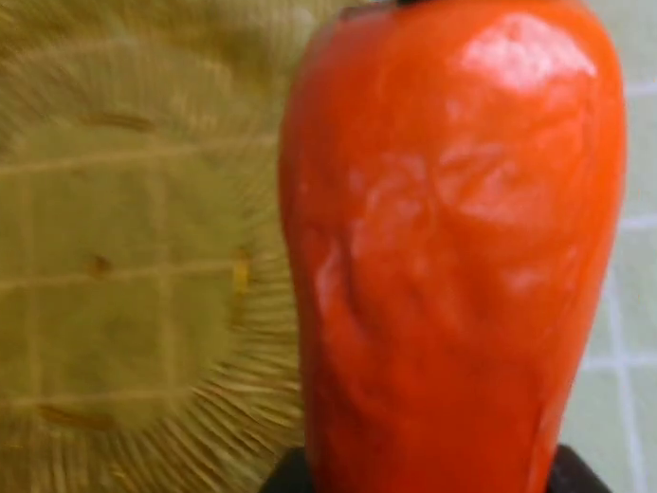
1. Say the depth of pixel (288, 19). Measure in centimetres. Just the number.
26.7
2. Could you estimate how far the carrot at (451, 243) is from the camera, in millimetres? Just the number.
77
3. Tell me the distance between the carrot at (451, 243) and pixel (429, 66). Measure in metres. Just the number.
0.016
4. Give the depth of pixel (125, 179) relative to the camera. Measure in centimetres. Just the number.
29.5
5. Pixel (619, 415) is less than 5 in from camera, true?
Nope
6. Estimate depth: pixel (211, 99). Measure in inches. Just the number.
11.3
